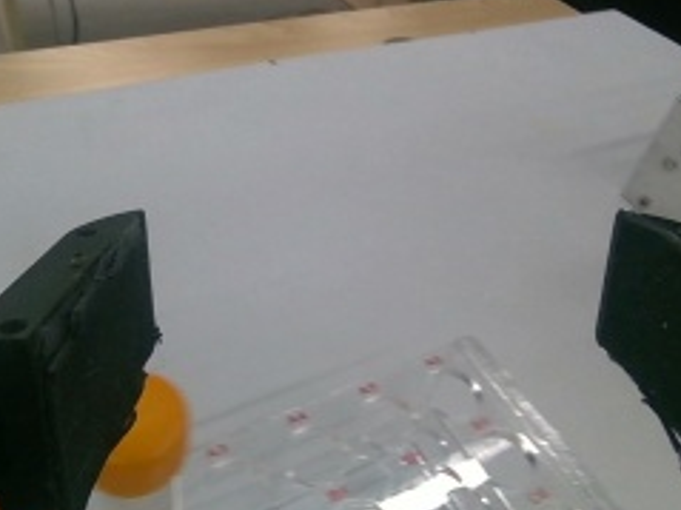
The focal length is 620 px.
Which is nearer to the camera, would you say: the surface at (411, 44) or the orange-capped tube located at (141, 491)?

orange-capped tube located at (141, 491)

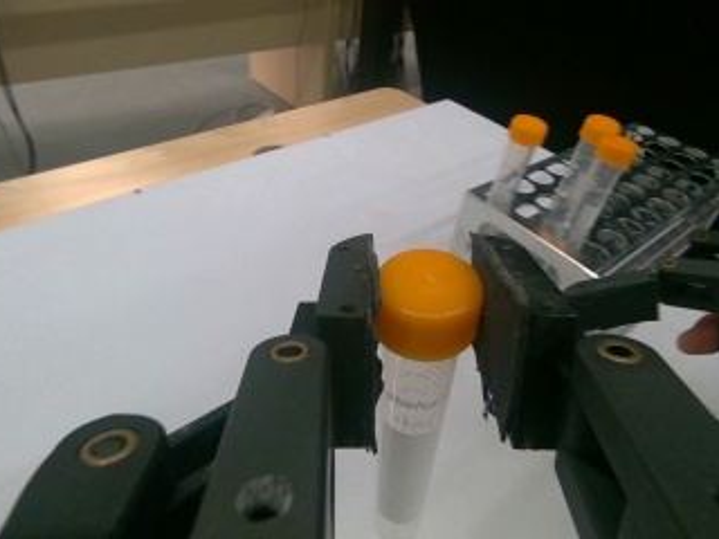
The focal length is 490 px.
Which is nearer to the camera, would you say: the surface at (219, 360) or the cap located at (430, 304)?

cap located at (430, 304)

